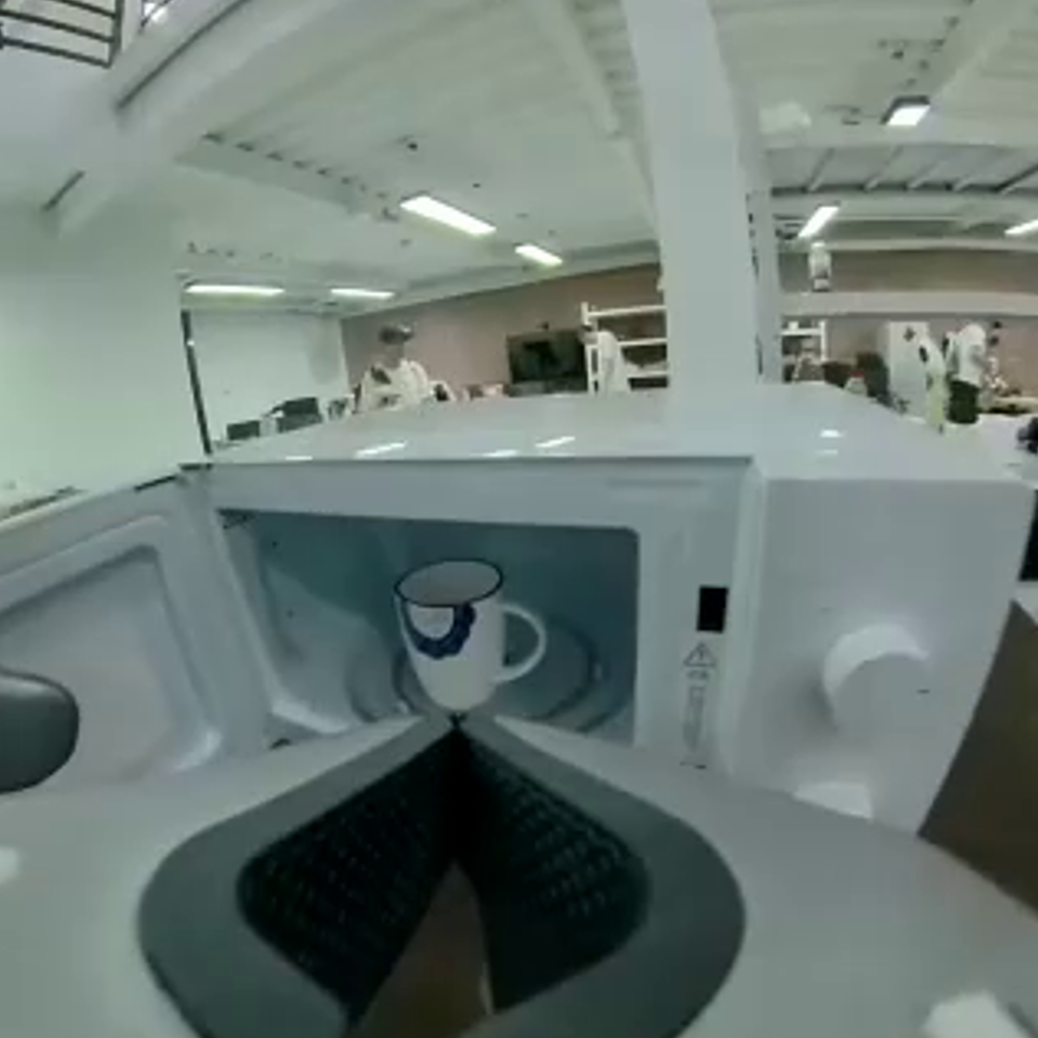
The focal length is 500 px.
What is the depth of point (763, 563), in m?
0.156
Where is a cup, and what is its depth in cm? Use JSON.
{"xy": [451, 615], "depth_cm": 30.5}
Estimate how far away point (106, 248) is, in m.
2.865
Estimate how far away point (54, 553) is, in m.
0.217
